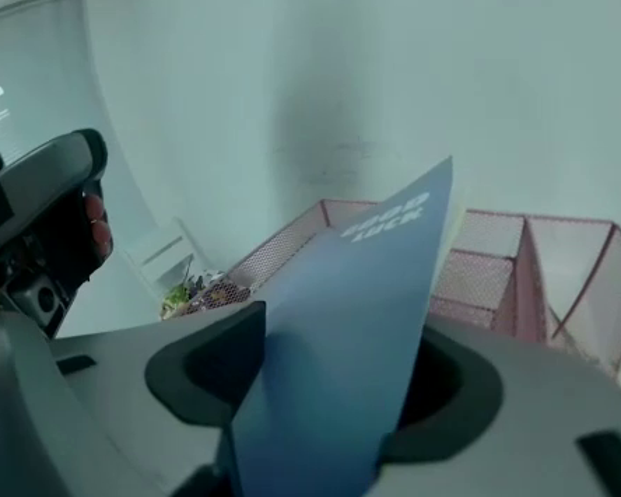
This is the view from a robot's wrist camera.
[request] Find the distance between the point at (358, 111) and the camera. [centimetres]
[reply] The camera is 34cm from the point at (358, 111).
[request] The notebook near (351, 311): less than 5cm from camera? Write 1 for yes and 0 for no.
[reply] 0
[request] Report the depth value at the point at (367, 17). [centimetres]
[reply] I'd estimate 21cm.
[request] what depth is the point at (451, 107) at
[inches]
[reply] Somewhere near 10in.
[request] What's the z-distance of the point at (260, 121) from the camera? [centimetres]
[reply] Maybe 46cm.
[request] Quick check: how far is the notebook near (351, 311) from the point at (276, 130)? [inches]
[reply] ~19in
